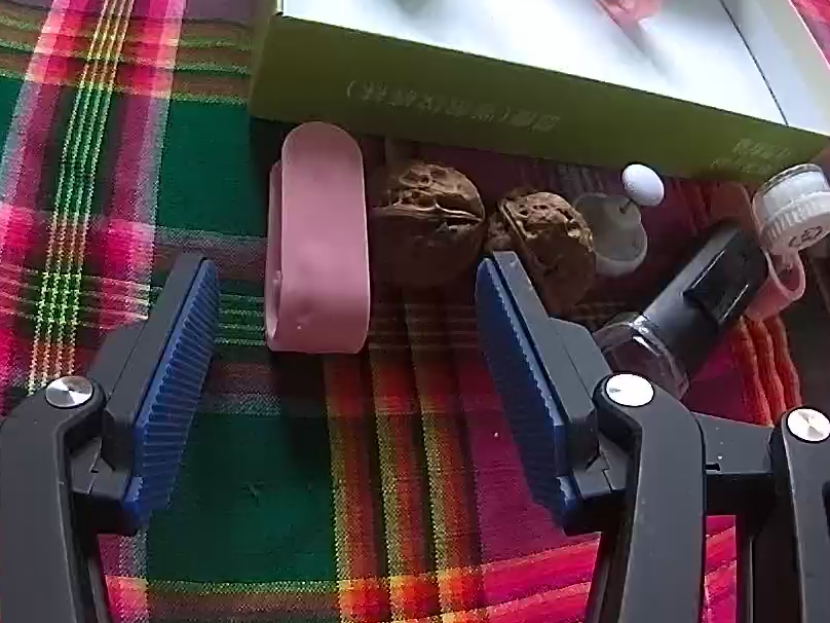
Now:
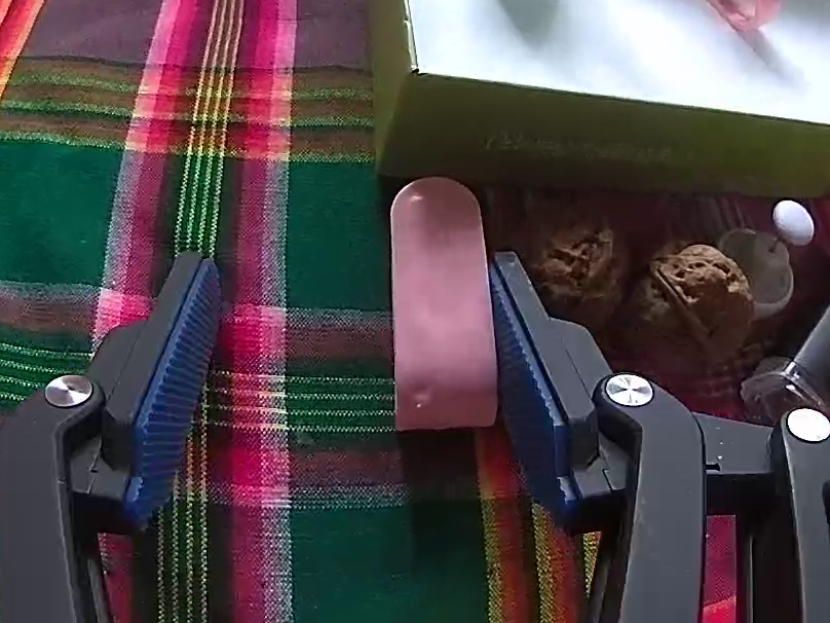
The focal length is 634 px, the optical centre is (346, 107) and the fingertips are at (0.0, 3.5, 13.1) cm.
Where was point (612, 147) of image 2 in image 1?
[471, 105]
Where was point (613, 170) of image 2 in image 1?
[474, 128]
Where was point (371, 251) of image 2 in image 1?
[238, 182]
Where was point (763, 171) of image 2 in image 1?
[623, 142]
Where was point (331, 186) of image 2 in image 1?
[206, 122]
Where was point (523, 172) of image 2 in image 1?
[385, 122]
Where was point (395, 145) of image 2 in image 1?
[261, 88]
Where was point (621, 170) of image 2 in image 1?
[482, 129]
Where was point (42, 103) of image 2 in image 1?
out of view
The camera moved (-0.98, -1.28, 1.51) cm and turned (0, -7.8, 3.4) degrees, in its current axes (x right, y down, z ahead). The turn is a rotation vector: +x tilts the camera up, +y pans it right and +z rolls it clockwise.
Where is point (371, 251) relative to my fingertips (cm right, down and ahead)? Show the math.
Same point in image 1: (238, 182)
Lens distortion: small
Without the rotation = (238, 182) rotated by (0, 7.8, -3.4) degrees = (330, 185)
Parallax in y = 185 - 251 = -66 px
Pixels from centre = 185 - 107 = 78 px
Depth = (focal length * move down - pixels from centre * move ahead) / parallax = (634 * (-1.28) - 78 * 1.51) / (-66) = (-811.52 - 117.78) / (-66) = -929.3 / (-66) = 14.1 cm
Right of the camera = (x - centre x) * depth / focal length = (371 - 346) * 14.1 / 634 = 0.6 cm
Down from the camera = (y - centre y) * depth / focal length = (251 - 107) * 14.1 / 634 = 3.2 cm
From the fingertips = (right, down, depth) - fingertips = (0.6, 3.2, 14.1) - (0.0, 3.5, 13.1) = (0.6, -0.3, 1.0) cm
Would closing now pinch that exact spot? maybe
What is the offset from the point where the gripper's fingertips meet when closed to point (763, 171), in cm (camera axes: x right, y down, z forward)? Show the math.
Same point in image 1: (623, 142)
Lens distortion: too large to triangulate
Depth: about 14.7 cm
Right of the camera: about 11.5 cm
Down from the camera: about 1.8 cm
From the fingertips = (right, down, depth) - fingertips = (11.5, 1.8, 14.7) - (0.0, 3.5, 13.1) = (11.5, -1.7, 1.6) cm
Would closing now pinch that exact spot? no
